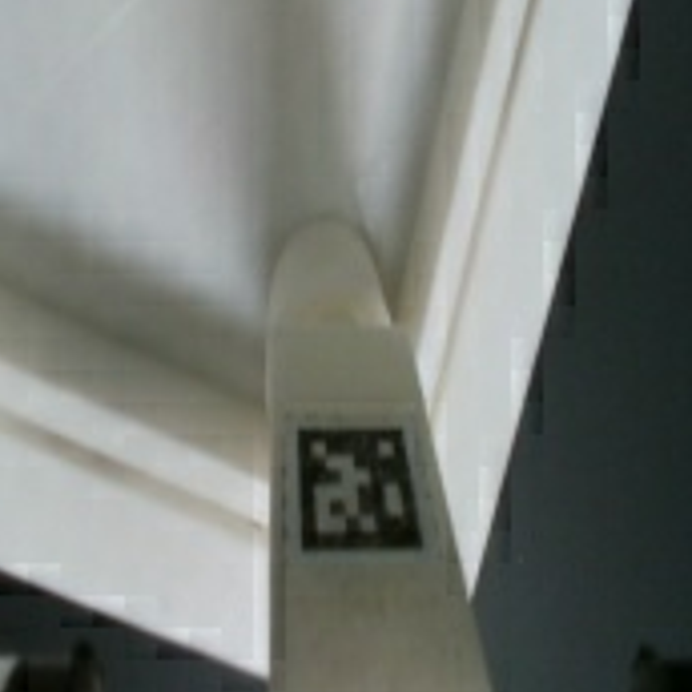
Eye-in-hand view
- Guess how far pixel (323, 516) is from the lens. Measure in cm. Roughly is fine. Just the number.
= 11
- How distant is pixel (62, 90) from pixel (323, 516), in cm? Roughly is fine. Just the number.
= 10
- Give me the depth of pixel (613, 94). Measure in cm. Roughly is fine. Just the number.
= 18
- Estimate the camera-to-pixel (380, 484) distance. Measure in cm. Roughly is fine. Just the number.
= 11
